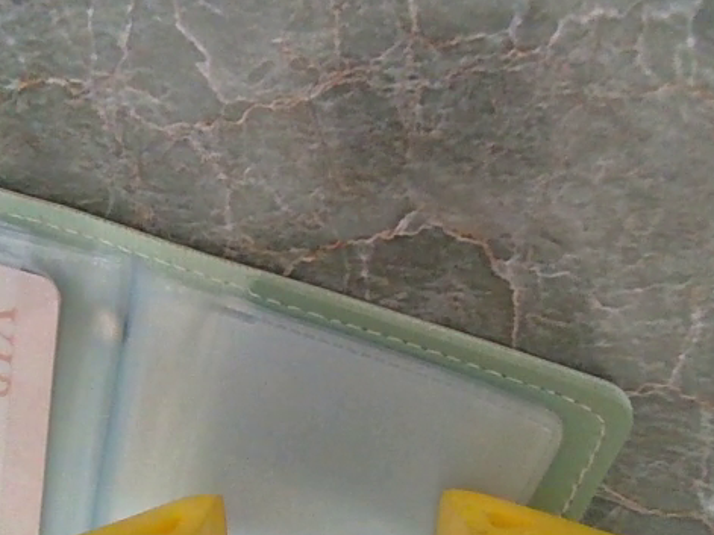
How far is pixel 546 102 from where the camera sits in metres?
0.08

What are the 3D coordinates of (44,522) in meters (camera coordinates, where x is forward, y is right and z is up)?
(0.105, -0.059, -0.048)

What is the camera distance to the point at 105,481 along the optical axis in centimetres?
10.1

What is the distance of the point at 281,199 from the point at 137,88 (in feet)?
0.08

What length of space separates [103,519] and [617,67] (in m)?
0.11

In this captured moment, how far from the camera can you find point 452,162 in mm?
82

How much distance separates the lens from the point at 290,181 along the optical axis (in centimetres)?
8.5

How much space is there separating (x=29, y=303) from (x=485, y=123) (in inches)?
2.97

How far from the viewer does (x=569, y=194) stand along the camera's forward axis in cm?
8.1

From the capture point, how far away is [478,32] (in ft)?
0.25

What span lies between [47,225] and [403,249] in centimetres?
5.5

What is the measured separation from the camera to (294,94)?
8.2 cm

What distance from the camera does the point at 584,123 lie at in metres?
0.08

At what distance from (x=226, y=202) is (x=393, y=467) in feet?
0.16

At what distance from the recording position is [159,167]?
8.6cm

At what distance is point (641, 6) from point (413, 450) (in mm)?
68

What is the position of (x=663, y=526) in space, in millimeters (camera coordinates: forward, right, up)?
(93, 48, -41)

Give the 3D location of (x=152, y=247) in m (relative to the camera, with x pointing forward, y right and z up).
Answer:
(0.086, -0.030, 0.003)
